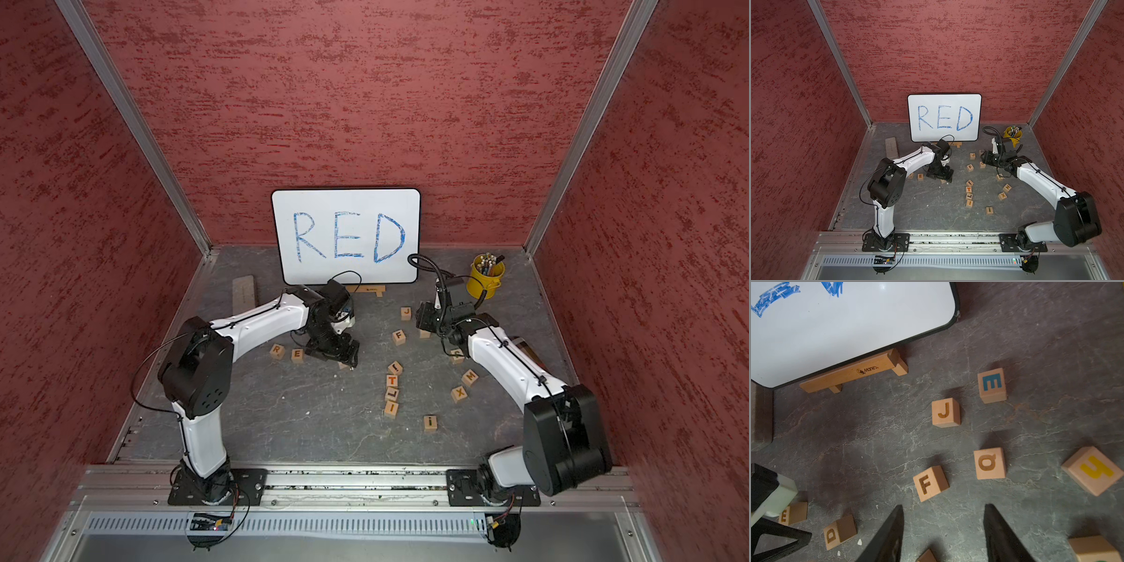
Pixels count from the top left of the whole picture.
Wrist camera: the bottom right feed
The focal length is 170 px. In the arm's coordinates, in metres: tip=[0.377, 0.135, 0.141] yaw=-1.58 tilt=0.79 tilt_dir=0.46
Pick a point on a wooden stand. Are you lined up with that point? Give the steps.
Wooden stand: at (854, 371)
Going straight down, the gripper lands at: (986, 487)
Offset right in the image: about -0.172 m
Offset up in the image: about 0.147 m
Image right, in the arm's axes = (cos(yaw), sin(yaw)) = (cos(-1.58), sin(-1.58)) = (-0.009, -1.000)
Image up, in the arm's axes = (-sin(yaw), cos(yaw)) = (1.000, -0.009)
Move = offset right * image right + offset up * image up = -0.172 * (-0.009, -1.000) + 0.147 * (1.000, -0.009) = (0.149, 0.171) m
Target = tip + move = (0.377, 0.135) + (0.149, 0.171) = (0.526, 0.306) m
Distance to move = sqrt(0.149^2 + 0.171^2) = 0.227 m
Lined up (within 0.02 m)? 0.227 >= 0.02, so no
